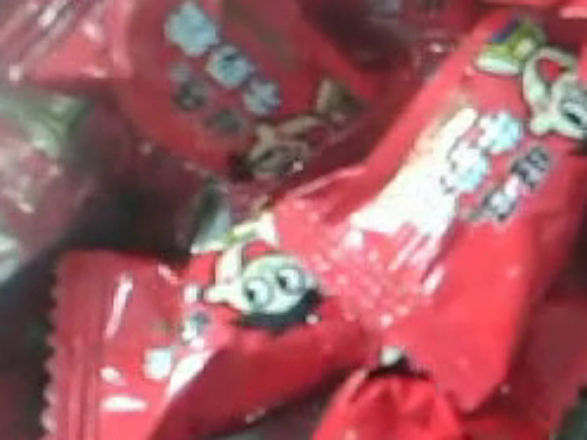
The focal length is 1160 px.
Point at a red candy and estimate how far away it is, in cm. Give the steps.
Location: (171, 358)
Opposite edges: (123, 256), (213, 435)
Size in pixels = √((213 - 123)² + (435 - 256)²) = 200 px
Real size ≈ 2.3 cm
Distance from the camera = focal length × real size / size in pixels = 1160 × 2.3 / 200 = 13.3 cm
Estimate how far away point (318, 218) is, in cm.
12.1
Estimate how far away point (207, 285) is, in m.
0.13
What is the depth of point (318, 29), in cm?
12.3
